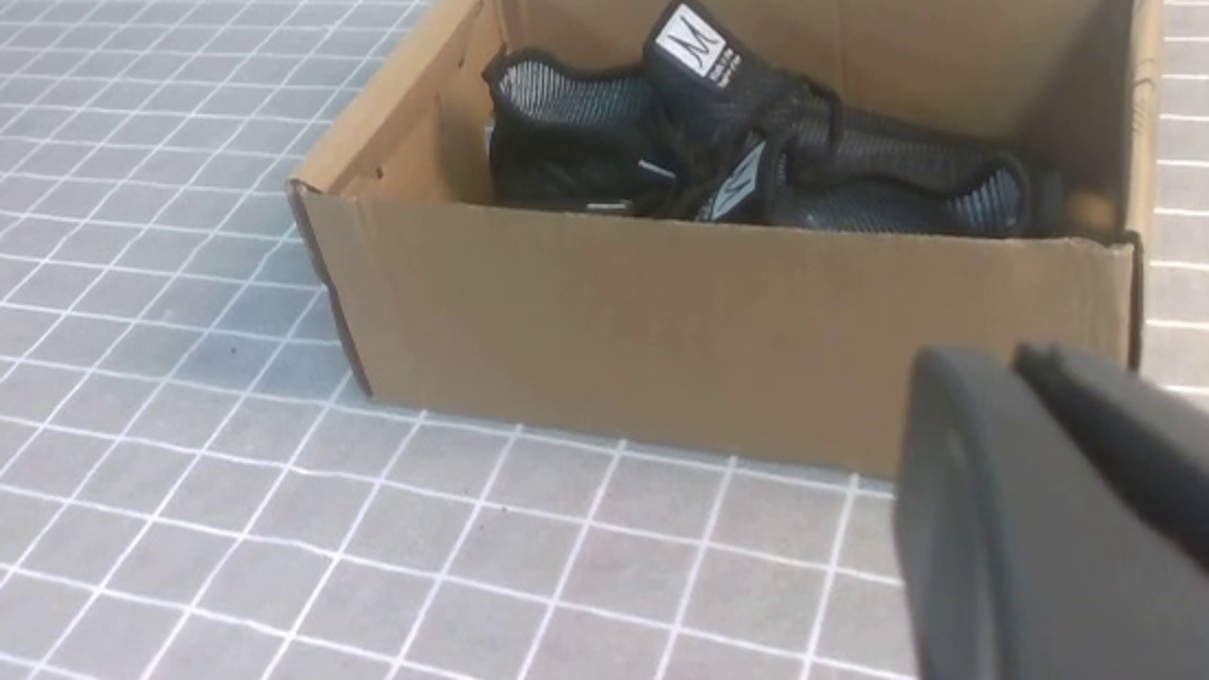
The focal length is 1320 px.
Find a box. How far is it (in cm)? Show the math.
Pixel: (683, 310)
Edge pixels: (290, 190), (1152, 181)
Span in pixels = √((1152 − 290)² + (190 − 181)²) = 862 px
True span ≈ 32.1 cm
Distance from the camera = focal length × true span ÷ span in pixels = 1320 × 32.1 ÷ 862 = 49.2 cm
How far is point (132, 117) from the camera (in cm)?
90.6
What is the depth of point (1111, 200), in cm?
62.2
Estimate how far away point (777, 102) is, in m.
0.60
